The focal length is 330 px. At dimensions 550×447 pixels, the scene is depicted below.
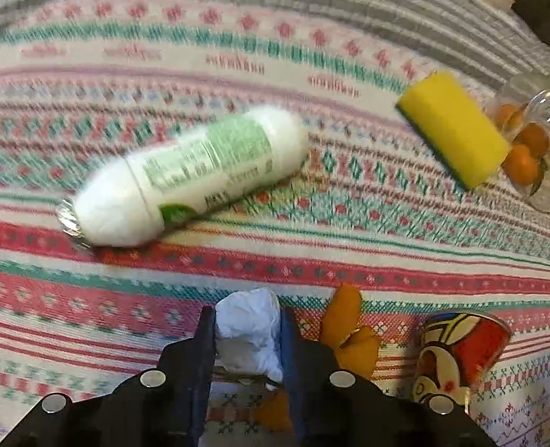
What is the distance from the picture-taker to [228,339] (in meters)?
0.113

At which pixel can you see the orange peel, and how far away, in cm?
(349, 334), 14.1 cm

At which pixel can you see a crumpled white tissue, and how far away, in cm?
[250,334], 11.3 cm

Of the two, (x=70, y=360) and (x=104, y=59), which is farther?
(x=104, y=59)

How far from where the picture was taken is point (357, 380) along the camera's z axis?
0.077 meters

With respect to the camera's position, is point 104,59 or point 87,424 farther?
point 104,59

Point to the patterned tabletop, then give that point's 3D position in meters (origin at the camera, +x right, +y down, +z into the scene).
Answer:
(38, 305), at (-0.105, 0.036, 0.115)

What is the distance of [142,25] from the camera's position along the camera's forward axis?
0.193 m

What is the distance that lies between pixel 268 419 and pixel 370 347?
5.4 cm

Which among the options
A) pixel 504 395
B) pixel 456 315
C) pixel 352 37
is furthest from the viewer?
pixel 352 37

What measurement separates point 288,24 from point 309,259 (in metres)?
0.189

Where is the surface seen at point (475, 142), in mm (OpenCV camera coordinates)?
(146, -59, 201)

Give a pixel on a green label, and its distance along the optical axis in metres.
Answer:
(192,170), 0.125 metres

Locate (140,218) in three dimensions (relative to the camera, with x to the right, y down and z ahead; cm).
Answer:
(-5.2, -0.2, 12.0)

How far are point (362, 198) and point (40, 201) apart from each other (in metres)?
0.176

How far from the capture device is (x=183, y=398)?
7.1 centimetres

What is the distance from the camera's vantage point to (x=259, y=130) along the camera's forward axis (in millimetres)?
140

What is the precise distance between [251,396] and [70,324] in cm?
8.5

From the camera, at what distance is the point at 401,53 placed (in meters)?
0.260

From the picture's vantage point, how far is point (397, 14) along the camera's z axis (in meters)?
0.260

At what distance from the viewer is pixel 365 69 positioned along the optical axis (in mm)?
235
